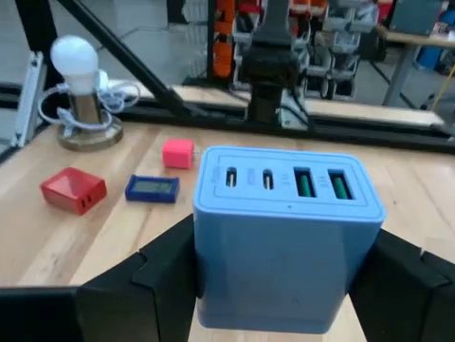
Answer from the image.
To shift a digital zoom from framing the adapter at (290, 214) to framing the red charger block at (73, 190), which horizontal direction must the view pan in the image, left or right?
Left
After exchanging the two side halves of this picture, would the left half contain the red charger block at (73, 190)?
No
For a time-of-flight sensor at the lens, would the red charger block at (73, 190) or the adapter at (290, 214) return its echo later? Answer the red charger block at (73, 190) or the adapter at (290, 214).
The red charger block
